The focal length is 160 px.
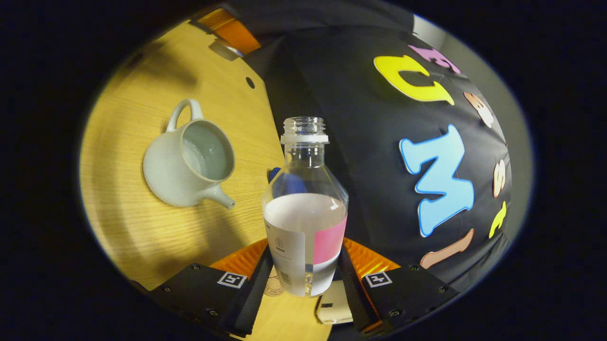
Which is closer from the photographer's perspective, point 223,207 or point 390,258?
point 223,207

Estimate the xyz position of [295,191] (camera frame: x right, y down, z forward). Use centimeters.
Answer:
(-0.5, 1.1, 8.2)

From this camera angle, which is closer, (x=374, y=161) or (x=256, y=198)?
(x=256, y=198)

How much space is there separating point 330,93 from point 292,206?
474 millimetres

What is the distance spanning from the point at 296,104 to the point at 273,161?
0.24m

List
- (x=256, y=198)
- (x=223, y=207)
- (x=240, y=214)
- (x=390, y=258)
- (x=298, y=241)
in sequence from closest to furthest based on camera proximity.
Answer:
(x=298, y=241), (x=223, y=207), (x=240, y=214), (x=256, y=198), (x=390, y=258)

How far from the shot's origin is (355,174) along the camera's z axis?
0.40m

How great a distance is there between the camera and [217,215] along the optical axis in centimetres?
15.7

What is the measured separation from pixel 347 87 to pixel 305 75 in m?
0.17

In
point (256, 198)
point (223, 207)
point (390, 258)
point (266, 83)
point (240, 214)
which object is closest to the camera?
point (223, 207)

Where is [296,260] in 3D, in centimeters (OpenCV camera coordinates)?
(-0.5, 6.1, 8.0)

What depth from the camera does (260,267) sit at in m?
0.08

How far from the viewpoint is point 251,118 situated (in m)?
0.34

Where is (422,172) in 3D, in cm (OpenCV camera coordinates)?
(34.9, -0.8, 34.9)

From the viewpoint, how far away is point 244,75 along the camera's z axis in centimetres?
36.9

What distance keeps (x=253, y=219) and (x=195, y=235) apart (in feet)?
0.36

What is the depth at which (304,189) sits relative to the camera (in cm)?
8.2

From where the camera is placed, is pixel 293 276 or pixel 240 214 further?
pixel 240 214

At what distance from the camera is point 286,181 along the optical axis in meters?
0.09

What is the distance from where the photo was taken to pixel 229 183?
0.668 ft

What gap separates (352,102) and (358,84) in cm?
9.4

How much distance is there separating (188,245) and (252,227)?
117 mm

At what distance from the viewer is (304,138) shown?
0.267 feet
